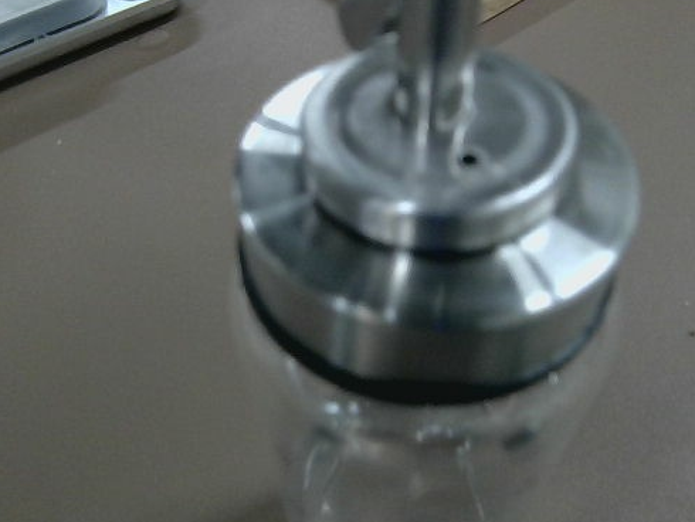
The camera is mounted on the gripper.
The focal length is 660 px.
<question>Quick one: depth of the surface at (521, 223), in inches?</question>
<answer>It's 4.9 in away.</answer>
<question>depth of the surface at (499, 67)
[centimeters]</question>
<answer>Somewhere near 13.9 cm.</answer>
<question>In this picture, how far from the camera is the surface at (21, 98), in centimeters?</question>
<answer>Somewhere near 35.2 cm.</answer>
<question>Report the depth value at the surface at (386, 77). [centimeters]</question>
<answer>Approximately 13.6 cm.</answer>
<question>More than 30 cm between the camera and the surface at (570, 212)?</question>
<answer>No</answer>
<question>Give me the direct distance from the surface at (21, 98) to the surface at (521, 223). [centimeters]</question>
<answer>Around 31.9 cm.</answer>
